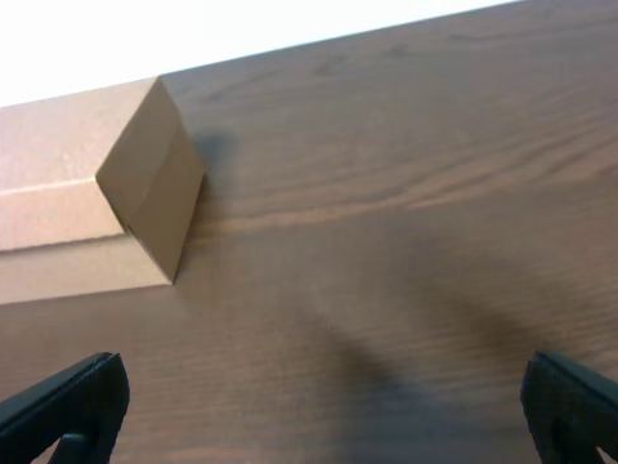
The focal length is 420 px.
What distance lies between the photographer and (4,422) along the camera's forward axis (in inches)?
2.52

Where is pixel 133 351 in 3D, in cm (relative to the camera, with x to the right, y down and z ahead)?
(-11.5, 7.8, 27.8)

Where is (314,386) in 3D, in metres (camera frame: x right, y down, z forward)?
(0.003, 0.087, 0.236)

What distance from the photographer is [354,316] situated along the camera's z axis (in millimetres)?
262

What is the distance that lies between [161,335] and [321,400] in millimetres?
120

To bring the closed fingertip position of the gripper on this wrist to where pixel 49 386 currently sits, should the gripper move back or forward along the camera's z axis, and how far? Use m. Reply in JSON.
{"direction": "back", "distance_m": 0.020}

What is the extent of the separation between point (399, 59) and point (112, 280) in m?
0.388

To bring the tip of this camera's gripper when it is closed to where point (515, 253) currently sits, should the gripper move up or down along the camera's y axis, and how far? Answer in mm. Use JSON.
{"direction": "up", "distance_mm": 21}

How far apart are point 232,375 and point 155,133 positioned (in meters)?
0.183

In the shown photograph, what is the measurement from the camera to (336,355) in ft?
0.808

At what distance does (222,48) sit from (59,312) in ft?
1.357

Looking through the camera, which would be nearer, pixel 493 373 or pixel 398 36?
pixel 493 373

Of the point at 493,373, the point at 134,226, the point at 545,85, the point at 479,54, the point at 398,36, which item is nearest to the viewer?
the point at 493,373

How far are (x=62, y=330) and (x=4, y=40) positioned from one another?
47.8 centimetres

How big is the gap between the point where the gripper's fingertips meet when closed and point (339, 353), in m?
0.157

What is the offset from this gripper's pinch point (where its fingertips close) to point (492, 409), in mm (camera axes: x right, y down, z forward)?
(90, 55, 113)

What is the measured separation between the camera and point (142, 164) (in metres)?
0.290

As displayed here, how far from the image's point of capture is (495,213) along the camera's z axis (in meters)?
0.296

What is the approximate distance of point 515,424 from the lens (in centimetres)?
20.1

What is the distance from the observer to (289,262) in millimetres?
304

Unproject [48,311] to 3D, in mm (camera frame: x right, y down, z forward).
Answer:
(-196, 60, 319)

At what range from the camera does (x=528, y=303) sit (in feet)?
0.797

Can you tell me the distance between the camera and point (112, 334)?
291 mm

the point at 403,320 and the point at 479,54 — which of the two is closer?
the point at 403,320

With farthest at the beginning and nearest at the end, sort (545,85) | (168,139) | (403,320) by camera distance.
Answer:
(545,85) → (168,139) → (403,320)

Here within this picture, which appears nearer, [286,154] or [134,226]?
[134,226]

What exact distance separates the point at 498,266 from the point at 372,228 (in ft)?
0.297
